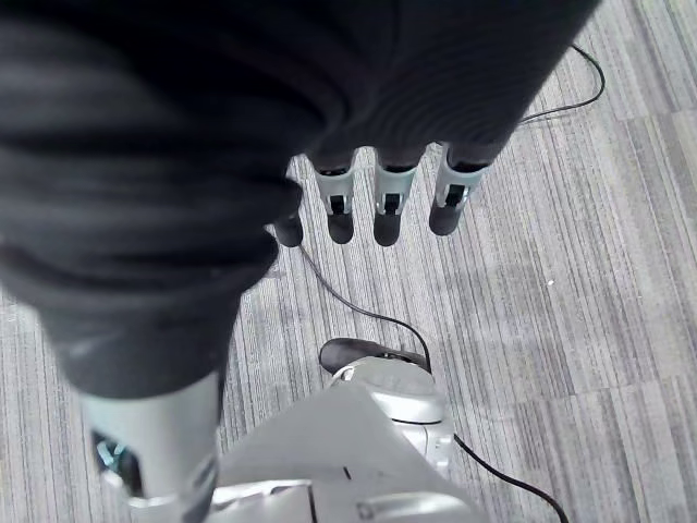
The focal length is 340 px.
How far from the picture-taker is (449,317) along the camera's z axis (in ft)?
2.068

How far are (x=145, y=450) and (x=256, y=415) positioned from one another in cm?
59.6

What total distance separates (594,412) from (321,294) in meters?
0.531

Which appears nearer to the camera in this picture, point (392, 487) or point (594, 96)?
point (392, 487)

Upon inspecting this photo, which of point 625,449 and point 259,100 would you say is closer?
point 259,100

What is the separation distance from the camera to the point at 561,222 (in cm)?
64.3

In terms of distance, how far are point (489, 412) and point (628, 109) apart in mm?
644

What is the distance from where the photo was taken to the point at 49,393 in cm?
65.4

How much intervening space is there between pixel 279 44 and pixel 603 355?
0.775m

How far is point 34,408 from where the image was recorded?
2.132 feet

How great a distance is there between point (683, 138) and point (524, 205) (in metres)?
0.346

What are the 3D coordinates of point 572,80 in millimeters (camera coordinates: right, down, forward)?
(474, -392, 673)

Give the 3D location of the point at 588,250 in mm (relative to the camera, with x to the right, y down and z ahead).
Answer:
(476, -54, 637)

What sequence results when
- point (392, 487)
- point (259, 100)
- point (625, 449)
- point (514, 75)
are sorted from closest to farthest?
point (259, 100), point (514, 75), point (392, 487), point (625, 449)

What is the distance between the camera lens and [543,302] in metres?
0.632

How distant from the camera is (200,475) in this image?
81 millimetres

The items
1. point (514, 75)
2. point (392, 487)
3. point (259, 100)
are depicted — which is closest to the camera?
point (259, 100)

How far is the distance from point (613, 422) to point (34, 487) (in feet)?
3.502

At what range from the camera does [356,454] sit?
0.629 ft

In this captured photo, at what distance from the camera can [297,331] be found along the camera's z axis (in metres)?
0.640

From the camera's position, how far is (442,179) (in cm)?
15.4

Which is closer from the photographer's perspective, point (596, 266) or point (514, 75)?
point (514, 75)

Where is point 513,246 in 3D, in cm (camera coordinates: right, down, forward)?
(33.8, -6.0, 64.0)
